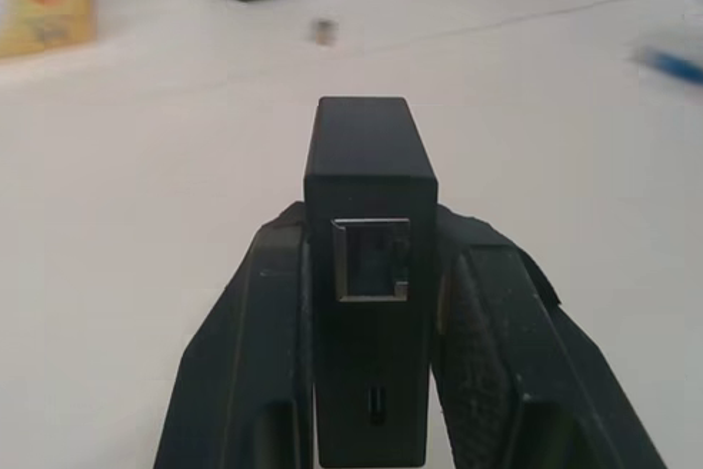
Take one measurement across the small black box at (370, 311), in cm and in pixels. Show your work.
Actual size: about 6.7 cm
Endpoints: (370, 99), (370, 466)
Size in pixels = 466 - 99 = 367 px
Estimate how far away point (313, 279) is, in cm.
8.2
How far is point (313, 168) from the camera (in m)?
0.08
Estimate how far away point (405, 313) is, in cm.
8.3
